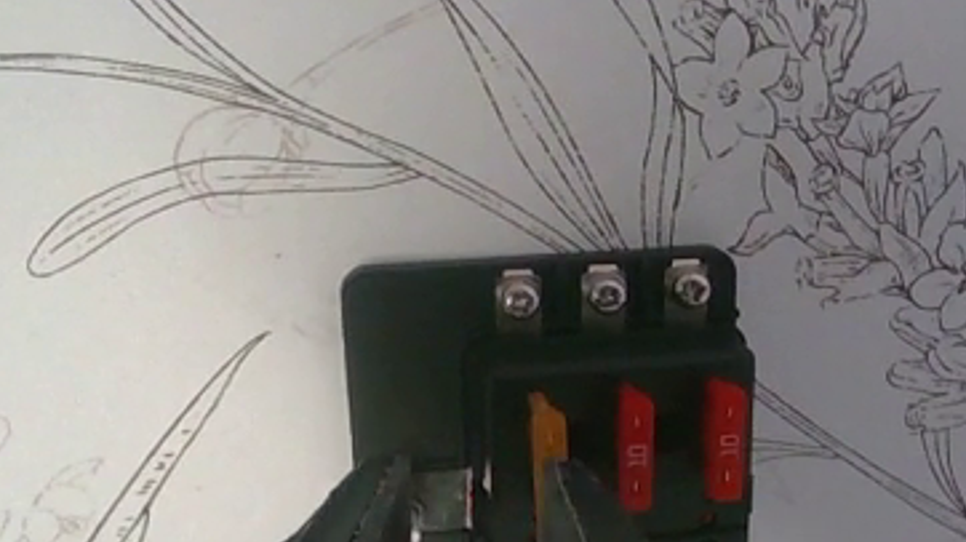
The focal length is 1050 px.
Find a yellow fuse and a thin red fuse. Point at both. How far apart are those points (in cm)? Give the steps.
Yellow fuse: at (548, 428), depth ≈ 17.2 cm
Thin red fuse: at (727, 401), depth ≈ 17.4 cm
Gap in the image plane ≈ 3.0 cm
Depth gap = 17.4 − 17.2 = 0.2 cm
Total distance = √(gap in the image plane² + depth gap²) = √(3.0² + 0.2²) = 3.0 cm
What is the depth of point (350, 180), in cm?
17.9
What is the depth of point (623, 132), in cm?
18.4
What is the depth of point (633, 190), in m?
0.19
